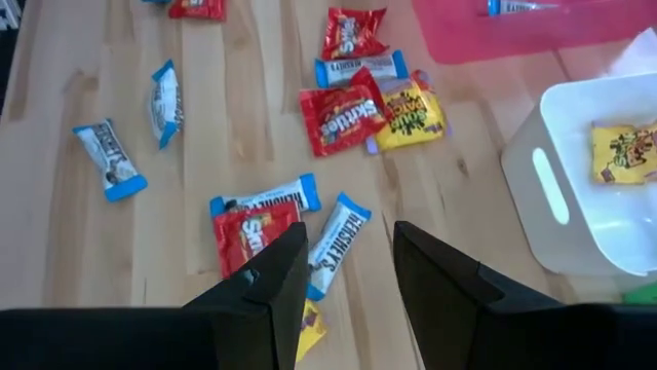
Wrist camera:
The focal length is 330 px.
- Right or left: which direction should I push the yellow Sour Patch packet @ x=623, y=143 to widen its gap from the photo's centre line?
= right
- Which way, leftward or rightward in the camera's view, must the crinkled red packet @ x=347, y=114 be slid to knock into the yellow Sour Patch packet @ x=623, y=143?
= rightward
